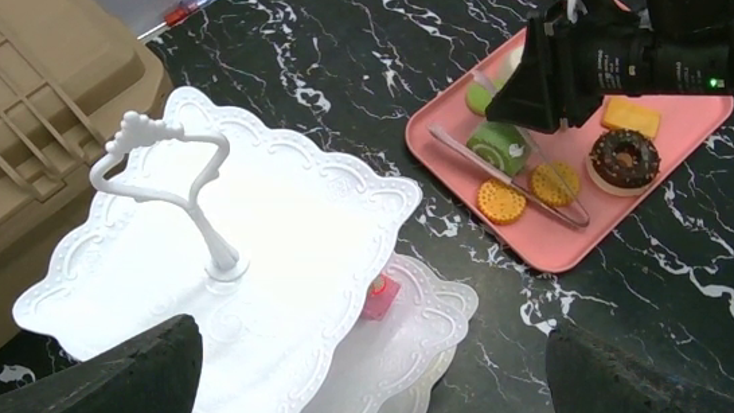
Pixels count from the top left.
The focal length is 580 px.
How wide must the gripper open to fit around the chocolate doughnut located at [623, 164]?
=> around 7 cm
Give me the range from the camera to the chocolate doughnut located at [623, 164].
=> around 57 cm
Find the real distance, not the image one, between the chocolate doughnut located at [623, 164] and the pink-red tray located at [551, 245].
=> around 11 cm
Camera distance of the pink-red tray located at [551, 245]?
=> around 56 cm
